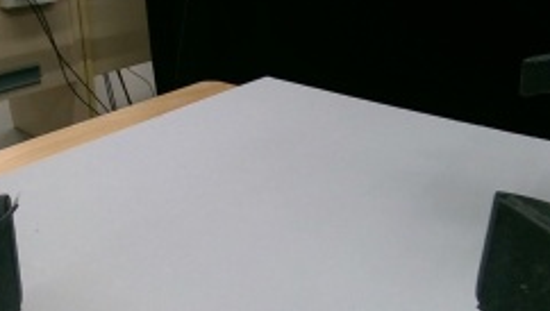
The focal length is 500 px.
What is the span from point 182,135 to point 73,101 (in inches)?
52.60

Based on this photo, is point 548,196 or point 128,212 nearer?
point 128,212

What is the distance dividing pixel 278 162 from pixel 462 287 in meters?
0.192

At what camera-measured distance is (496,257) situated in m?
0.096

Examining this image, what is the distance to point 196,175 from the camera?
41.6cm

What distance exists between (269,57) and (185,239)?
1197 millimetres

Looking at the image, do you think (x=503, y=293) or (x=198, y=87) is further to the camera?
(x=198, y=87)

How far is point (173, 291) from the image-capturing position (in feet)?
0.925

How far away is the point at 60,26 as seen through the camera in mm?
1495

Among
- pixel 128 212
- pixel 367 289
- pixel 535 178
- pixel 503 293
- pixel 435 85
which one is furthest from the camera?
pixel 435 85

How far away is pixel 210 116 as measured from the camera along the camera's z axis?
543mm

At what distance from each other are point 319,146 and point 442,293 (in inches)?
8.32

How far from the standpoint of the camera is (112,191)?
38.3 cm

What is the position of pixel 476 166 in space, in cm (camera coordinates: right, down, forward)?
(17.1, 1.1, 46.2)

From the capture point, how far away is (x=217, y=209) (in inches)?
14.57

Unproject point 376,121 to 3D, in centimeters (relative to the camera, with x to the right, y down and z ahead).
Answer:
(10.4, -3.6, 55.3)

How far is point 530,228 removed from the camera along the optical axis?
8.7cm

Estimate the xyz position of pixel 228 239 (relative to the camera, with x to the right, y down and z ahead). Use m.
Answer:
(-0.033, 0.058, 0.336)

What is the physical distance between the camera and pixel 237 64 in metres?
1.567

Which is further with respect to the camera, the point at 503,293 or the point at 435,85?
the point at 435,85

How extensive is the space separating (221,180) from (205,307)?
0.509 ft

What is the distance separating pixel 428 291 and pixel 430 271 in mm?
21

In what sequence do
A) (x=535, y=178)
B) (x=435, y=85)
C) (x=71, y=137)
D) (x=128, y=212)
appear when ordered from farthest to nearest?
(x=435, y=85), (x=71, y=137), (x=535, y=178), (x=128, y=212)
